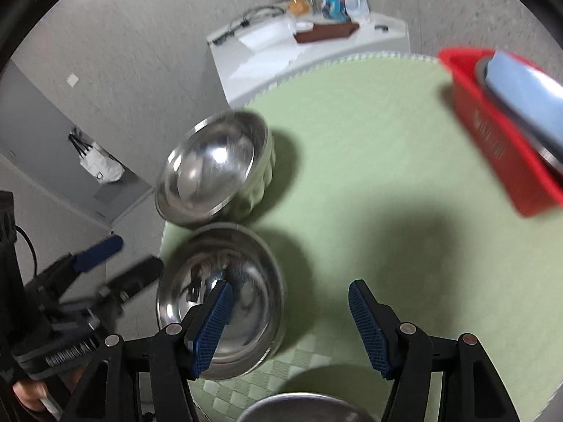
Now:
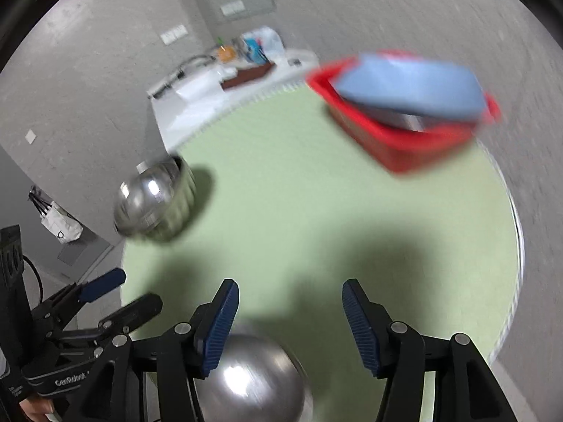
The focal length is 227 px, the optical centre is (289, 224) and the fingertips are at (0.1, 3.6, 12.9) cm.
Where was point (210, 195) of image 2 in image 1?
[292, 170]
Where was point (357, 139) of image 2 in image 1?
[483, 147]
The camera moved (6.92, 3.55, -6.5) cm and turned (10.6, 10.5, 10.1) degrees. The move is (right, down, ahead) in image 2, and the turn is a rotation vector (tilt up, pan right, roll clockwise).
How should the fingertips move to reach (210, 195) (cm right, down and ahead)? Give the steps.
Same point in image 1: (292, 170)
Lens distortion: too large to triangulate
Estimated depth ≈ 31.3 cm
Right of the camera ≈ -11.5 cm
Down from the camera ≈ -4.2 cm
Offset = (right, down, depth) - fingertips = (-11.5, -4.2, 31.3) - (0.1, 3.6, 12.9) = (-11.6, -7.8, 18.4) cm
If I closed now, would that point be between the fingertips? no
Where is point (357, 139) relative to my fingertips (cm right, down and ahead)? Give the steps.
Same point in image 1: (483, 147)
Lens distortion: too large to triangulate
Estimated depth ≈ 27.9 cm
Right of the camera ≈ 9.1 cm
Down from the camera ≈ -11.3 cm
Offset = (right, down, depth) - fingertips = (9.1, -11.3, 27.9) - (0.1, 3.6, 12.9) = (9.0, -14.9, 15.0) cm
If I closed now, would that point be between the fingertips? no
